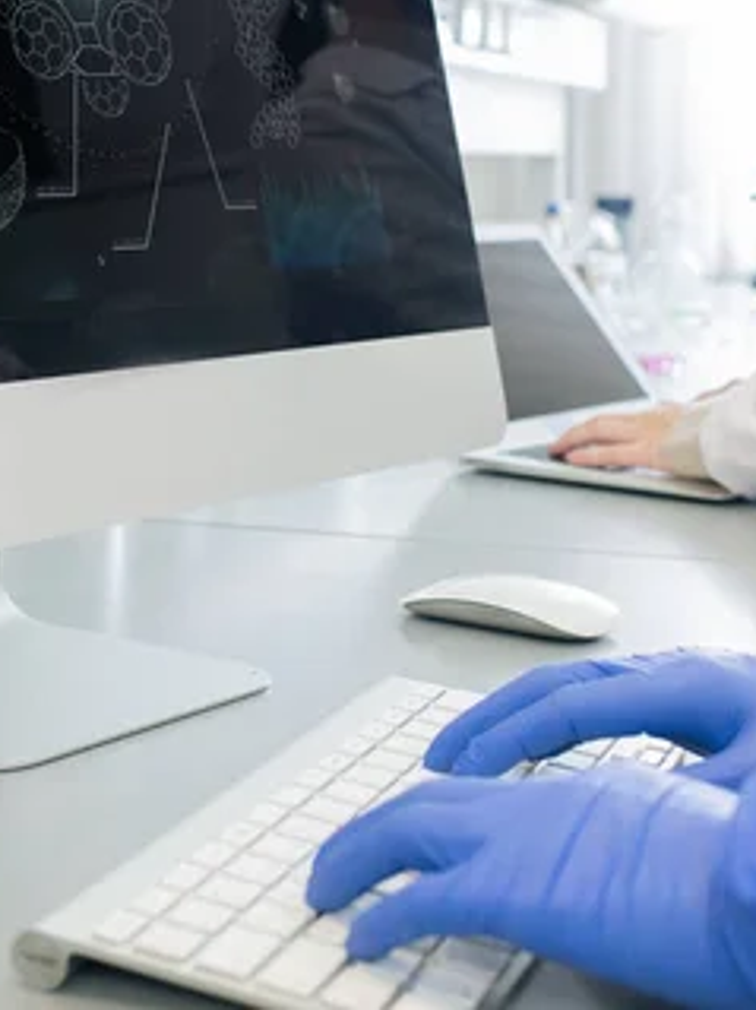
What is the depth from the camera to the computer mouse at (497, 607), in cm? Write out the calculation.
Opposite edges: (408, 594), (614, 628)
Actual size across the view ~ 12.4 cm
Size in pixels = sqrt((614 - 408)**2 + (628 - 594)**2) = 209 px
Focal length ~ 1440 px
Distance from the camera = focal length * actual size / size in pixels = 1440 * 12.4 / 209 = 85.4 cm
